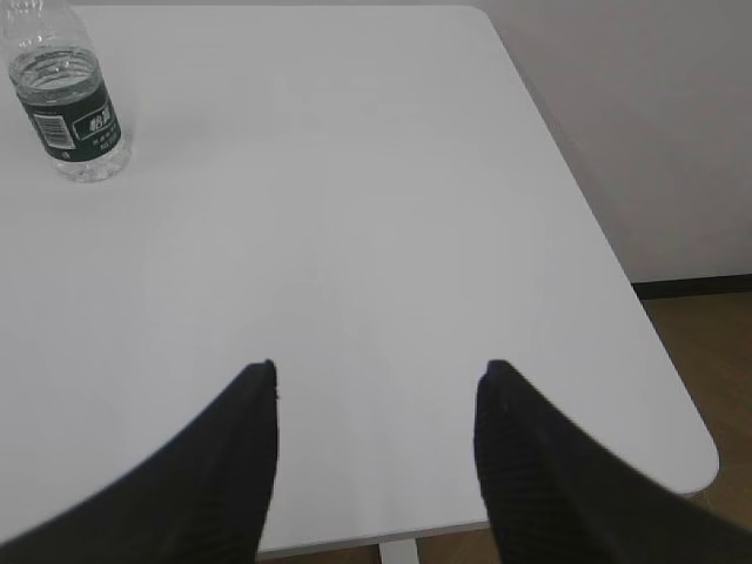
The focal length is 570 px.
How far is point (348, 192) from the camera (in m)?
0.49
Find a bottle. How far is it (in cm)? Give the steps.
Location: (65, 103)
Opposite edges: (22, 105), (100, 66)
Size in pixels = √((100 − 22)² + (105 − 66)²) = 87 px
True size ≈ 6.1 cm
Distance = focal length × true size / size in pixels = 570 × 6.1 / 87 = 40.0 cm
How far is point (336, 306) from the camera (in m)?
0.41
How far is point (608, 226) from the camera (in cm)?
109.8
